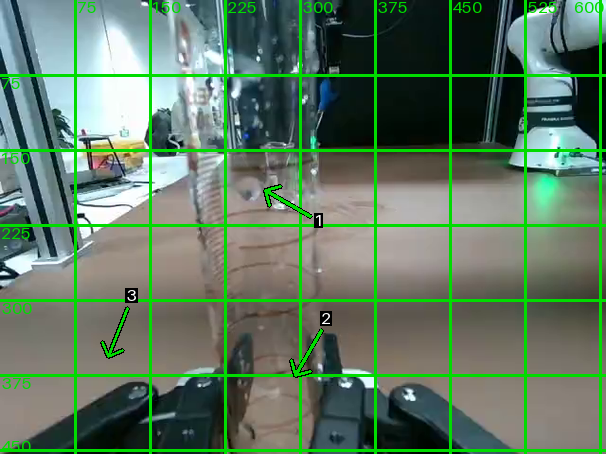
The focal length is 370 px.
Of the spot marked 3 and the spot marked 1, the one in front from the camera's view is the spot marked 1.
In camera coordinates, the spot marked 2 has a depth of 11.6 cm.
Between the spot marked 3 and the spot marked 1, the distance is 28.6 cm.
